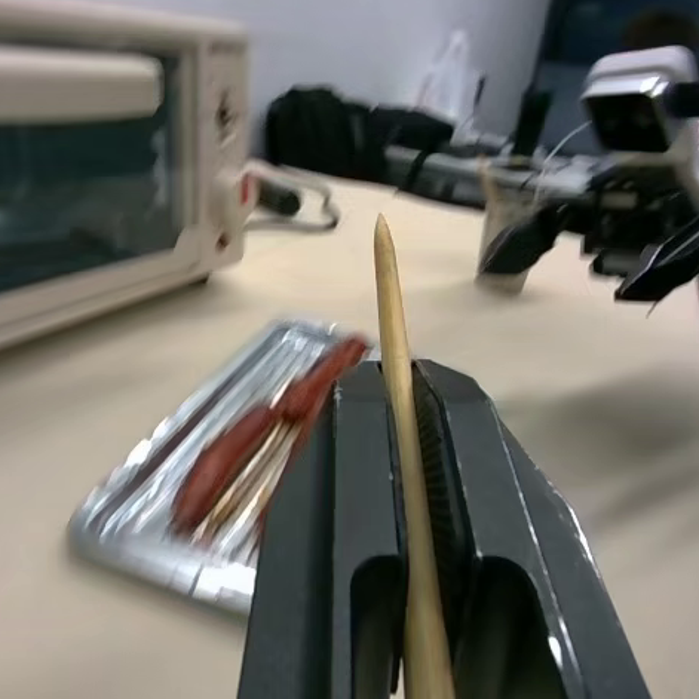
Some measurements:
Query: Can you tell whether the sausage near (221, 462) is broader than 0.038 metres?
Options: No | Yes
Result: No
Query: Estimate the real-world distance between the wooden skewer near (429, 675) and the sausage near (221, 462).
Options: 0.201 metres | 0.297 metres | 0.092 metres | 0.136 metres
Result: 0.201 metres
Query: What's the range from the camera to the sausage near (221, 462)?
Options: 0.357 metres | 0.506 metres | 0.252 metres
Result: 0.252 metres
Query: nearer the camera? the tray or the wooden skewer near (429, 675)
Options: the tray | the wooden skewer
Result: the wooden skewer
